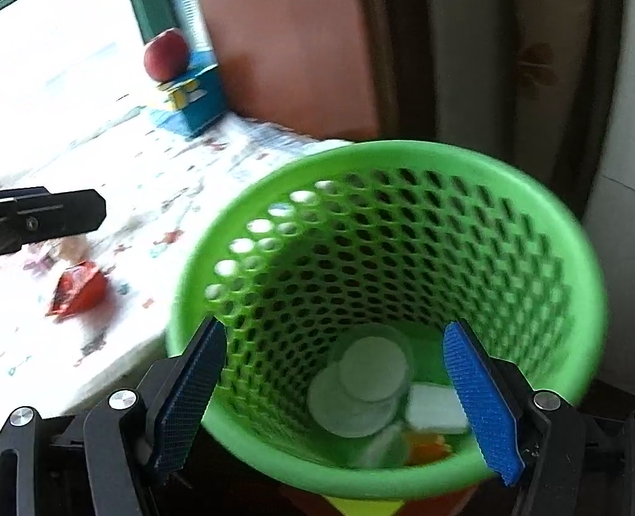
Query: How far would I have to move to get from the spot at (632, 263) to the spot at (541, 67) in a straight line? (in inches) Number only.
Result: 13.1
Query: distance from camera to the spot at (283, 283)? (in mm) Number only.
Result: 344
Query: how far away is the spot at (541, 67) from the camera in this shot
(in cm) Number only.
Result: 43.7
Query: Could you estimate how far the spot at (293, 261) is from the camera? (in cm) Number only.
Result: 34.5
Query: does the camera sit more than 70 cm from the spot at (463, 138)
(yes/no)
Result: no
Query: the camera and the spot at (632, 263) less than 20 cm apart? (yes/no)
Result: no
